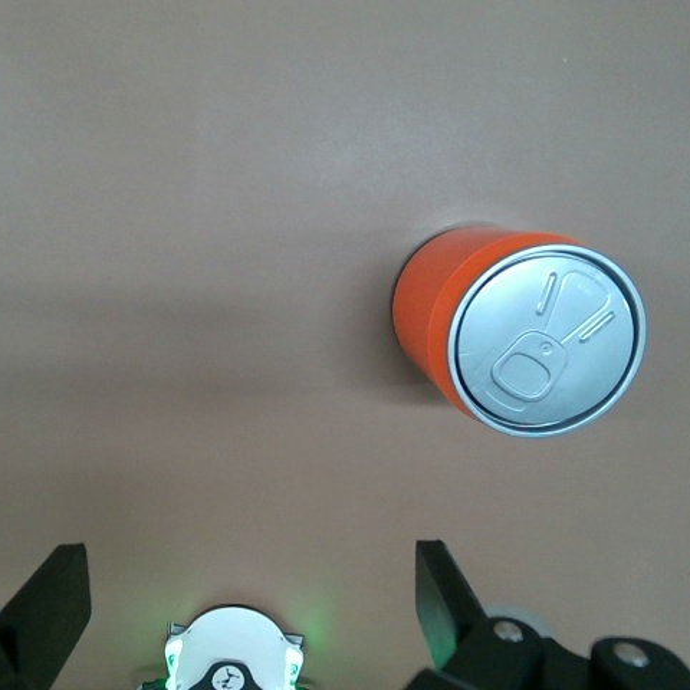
1. Where is the can vertically relative to where my hand is pointing, in the wrist camera image?
Options: up 4.5 centimeters | down 4.5 centimeters
up 4.5 centimeters
2. To get my fingers lined up with the can, which way and how far do I move sideways?
Options: left 20.6 centimeters | right 20.6 centimeters
right 20.6 centimeters
3. If the hand keeps moving straight where it points, how far until the fingertips are level with the can?
Options: 57.2 centimeters | 29.6 centimeters
29.6 centimeters
